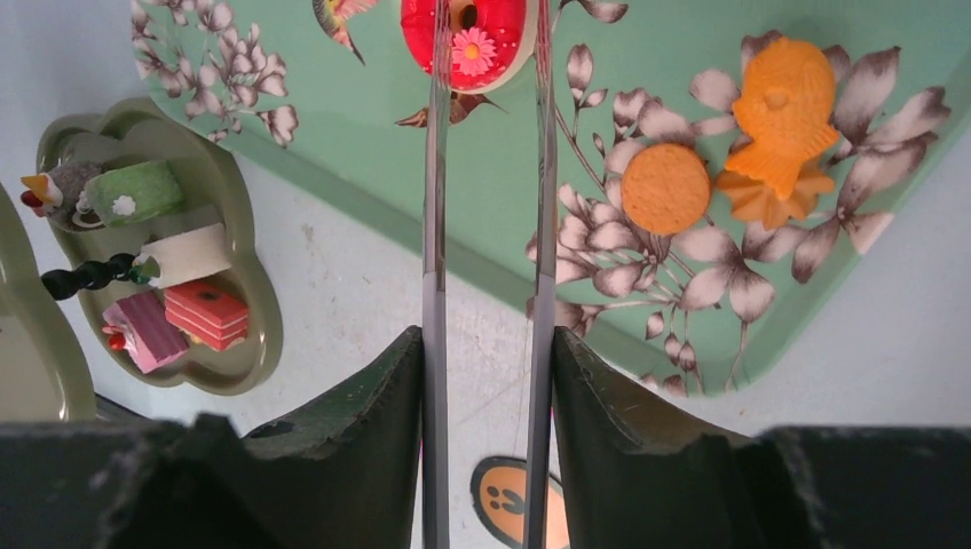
<question>gripper right or left of the orange fish-shaped pastry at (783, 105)?</question>
<answer>left</answer>
<question>If the gripper picked up the orange fish-shaped pastry, would it bring it closer to the camera or farther from the camera to place it at the tray at (301, 108)?</question>
<answer>farther</answer>
<question>Would a person carrying the tray at (301, 108) over to the orange fish-shaped pastry have to move it toward the right or the left side of the photo?</question>
<answer>right</answer>
